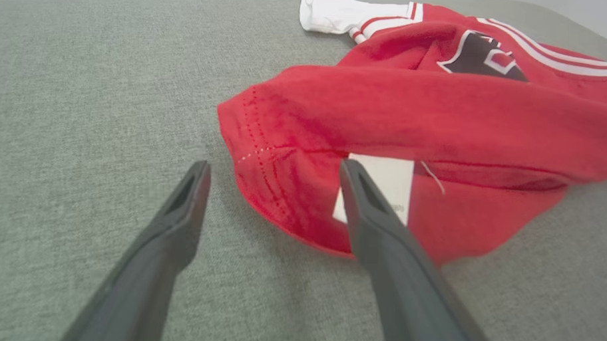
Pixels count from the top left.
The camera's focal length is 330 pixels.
1. How much distance separates the camera from the hem near (284, 188)? (Unit: cm)
about 12.7 cm
2. For point (24, 135) and point (198, 90), whose distance to the camera is larger?
point (198, 90)
3. How far back from the lens is point (375, 227)? (Unit: cm)
about 8.2 cm
4. Estimate the distance from the camera to point (333, 113). (Unit: cm)
about 13.2 cm
5. What's the distance to point (6, 96) from the camera position? (Unit: cm)
about 15.8 cm
6. how far away is point (375, 227) from the hem near (284, 188)
(Unit: cm)
about 5.2 cm
7. depth of point (329, 58)
(Unit: cm)
about 25.0 cm
